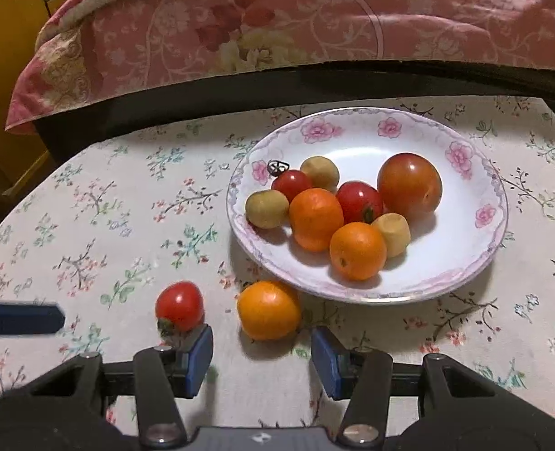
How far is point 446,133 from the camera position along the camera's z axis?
23.1cm

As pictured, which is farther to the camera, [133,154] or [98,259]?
[133,154]

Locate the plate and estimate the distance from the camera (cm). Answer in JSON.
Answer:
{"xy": [480, 257], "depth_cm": 15.4}

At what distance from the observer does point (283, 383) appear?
0.16m

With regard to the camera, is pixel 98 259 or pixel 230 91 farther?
pixel 230 91

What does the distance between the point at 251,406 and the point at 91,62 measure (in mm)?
408

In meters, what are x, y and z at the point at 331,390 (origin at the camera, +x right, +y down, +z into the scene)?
(0.017, 0.052, 0.097)

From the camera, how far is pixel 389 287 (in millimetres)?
175

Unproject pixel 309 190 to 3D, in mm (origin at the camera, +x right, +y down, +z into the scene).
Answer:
(19, -21, 196)

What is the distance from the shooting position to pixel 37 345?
0.628 ft

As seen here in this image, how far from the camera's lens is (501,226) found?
162 millimetres

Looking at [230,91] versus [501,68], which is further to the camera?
[230,91]

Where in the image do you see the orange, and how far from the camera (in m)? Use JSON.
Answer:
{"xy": [268, 310], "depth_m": 0.163}

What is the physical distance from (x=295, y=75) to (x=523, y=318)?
0.908ft

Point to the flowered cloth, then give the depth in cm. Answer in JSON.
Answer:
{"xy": [113, 221], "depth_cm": 27.1}

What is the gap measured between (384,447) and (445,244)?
0.546 feet

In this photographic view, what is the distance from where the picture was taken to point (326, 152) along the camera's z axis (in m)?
0.27

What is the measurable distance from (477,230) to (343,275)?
91 mm

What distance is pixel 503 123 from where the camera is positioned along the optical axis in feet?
0.86

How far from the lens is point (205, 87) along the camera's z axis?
13.04 inches

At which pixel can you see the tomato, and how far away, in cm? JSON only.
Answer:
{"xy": [180, 305], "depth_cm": 17.7}
